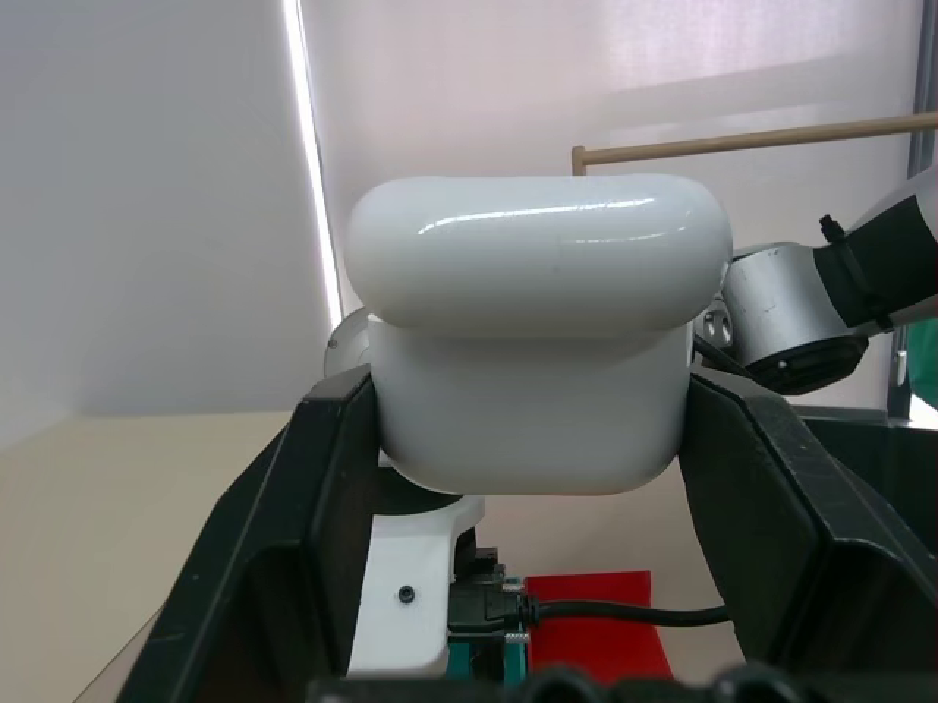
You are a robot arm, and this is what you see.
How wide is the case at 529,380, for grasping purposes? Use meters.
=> Around 0.048 meters, I'd say.
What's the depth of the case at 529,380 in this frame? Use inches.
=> Approximately 3.5 inches.
